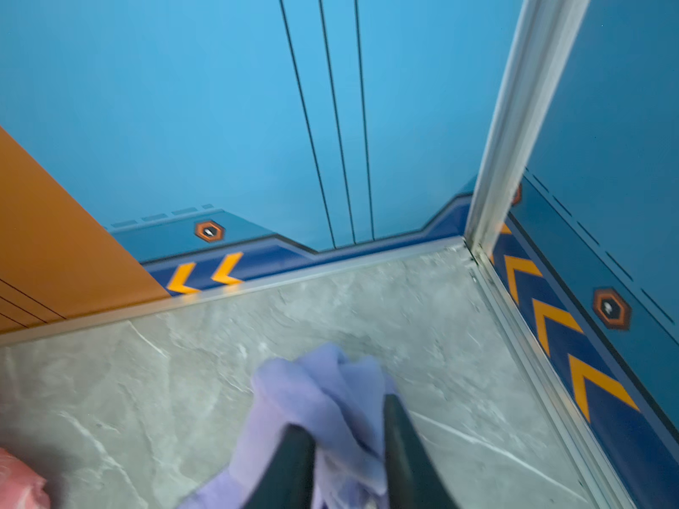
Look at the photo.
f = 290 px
Seen from the wrist camera, the lavender cloth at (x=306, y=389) is offset from the fingertips by 1.7 centimeters left.
Along the gripper's pointing direction, the lavender cloth lies ahead of the fingertips by 2.0 centimeters.
